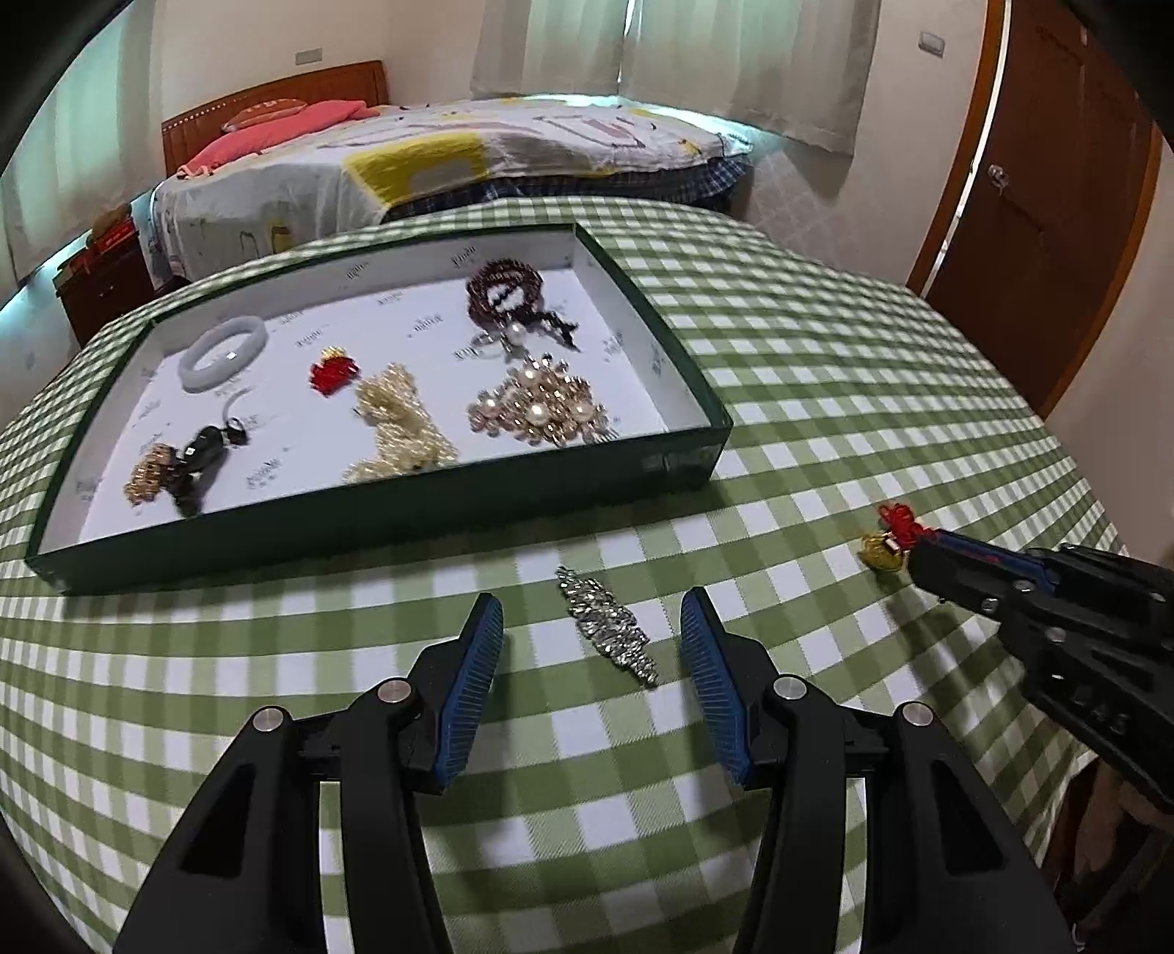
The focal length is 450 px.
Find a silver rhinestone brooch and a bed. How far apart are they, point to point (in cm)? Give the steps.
Silver rhinestone brooch: pixel (606, 627), depth ≈ 13.2 cm
Bed: pixel (455, 160), depth ≈ 47.4 cm
Gap across the image ≈ 53.2 cm
Depth gap = 47.4 - 13.2 = 34.2 cm
Straight-line distance = √(gap across the image² + depth gap²) = √(53.2² + 34.2²) = 63.2 cm
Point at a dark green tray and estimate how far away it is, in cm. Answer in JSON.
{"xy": [383, 515], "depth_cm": 13.1}
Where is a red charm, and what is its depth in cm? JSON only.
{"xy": [333, 373], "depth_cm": 19.2}
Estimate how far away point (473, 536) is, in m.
0.153
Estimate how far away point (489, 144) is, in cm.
49.8
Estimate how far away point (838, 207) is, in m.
1.186
